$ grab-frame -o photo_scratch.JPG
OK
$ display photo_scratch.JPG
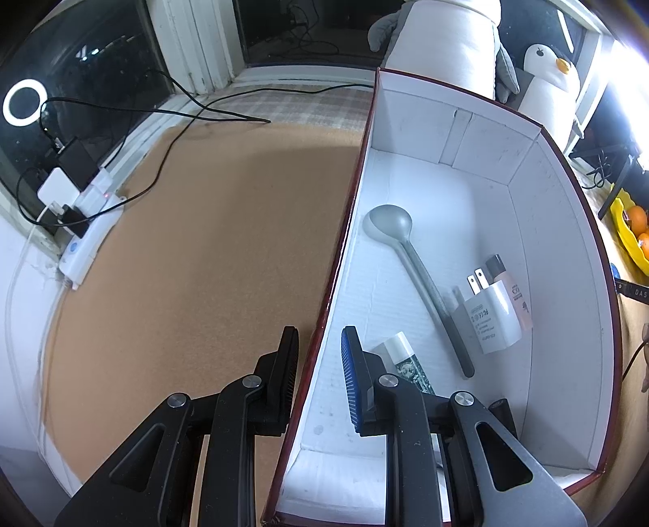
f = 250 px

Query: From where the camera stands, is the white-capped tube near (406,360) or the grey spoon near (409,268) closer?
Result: The white-capped tube is nearer the lens.
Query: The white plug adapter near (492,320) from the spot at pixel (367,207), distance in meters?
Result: They're about 0.143 meters apart.
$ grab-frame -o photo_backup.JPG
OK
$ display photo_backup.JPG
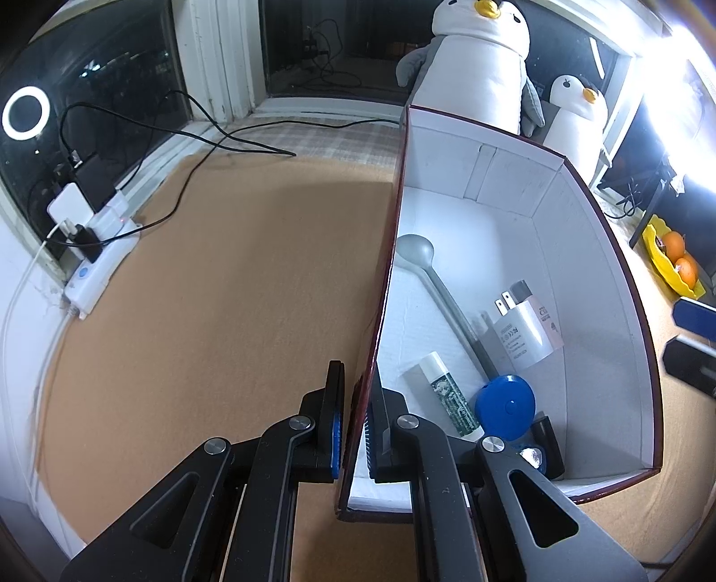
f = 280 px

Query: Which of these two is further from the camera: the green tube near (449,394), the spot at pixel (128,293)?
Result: My answer is the spot at pixel (128,293).
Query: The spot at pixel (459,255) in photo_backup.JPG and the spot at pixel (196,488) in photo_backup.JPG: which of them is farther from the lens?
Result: Probably the spot at pixel (459,255) in photo_backup.JPG.
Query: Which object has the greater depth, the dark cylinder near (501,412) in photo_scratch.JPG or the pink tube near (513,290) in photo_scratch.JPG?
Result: Farther: the pink tube
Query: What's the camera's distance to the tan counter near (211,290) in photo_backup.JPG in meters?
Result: Roughly 0.220 meters from the viewpoint.
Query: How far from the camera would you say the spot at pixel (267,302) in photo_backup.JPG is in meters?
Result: 0.216 meters from the camera.
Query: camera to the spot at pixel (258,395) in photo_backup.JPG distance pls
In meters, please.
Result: The depth is 0.177 meters.
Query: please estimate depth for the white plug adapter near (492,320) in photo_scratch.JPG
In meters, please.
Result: 0.141 meters.
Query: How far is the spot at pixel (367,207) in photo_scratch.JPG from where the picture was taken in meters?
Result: 0.220 meters, roughly.
